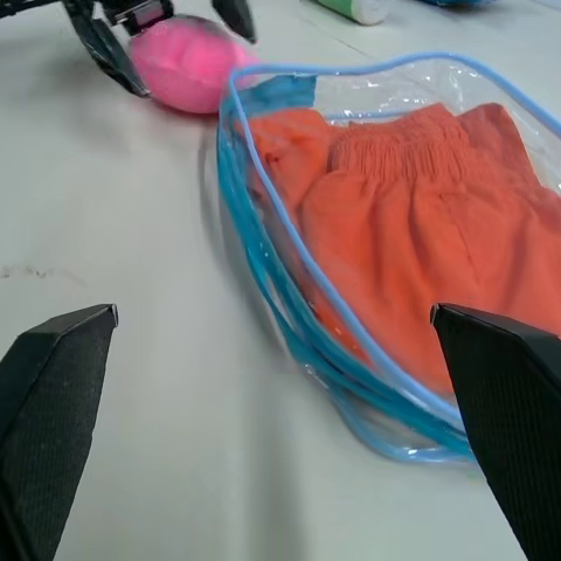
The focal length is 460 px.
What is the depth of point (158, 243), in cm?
24.5
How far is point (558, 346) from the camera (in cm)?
7.1
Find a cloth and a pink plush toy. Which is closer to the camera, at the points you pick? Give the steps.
Cloth: pixel (421, 209), depth ≈ 23.4 cm
Pink plush toy: pixel (185, 57), depth ≈ 29.8 cm
Compare the depths: 23.4 < 29.8
Closer: cloth
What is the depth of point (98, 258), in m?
0.235
